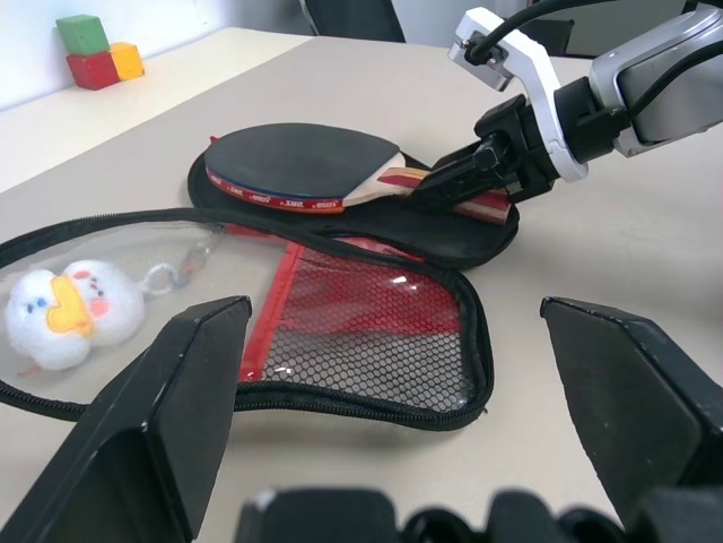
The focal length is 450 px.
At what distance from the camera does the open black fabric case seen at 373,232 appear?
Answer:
I'd estimate 30.4 cm.
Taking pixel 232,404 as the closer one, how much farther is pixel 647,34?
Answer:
My estimate is 14.3 cm.
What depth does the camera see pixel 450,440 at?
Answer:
Close to 20.1 cm.
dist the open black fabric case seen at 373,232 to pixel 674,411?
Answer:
~24.8 cm
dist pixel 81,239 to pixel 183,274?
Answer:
Approximately 8.7 cm.
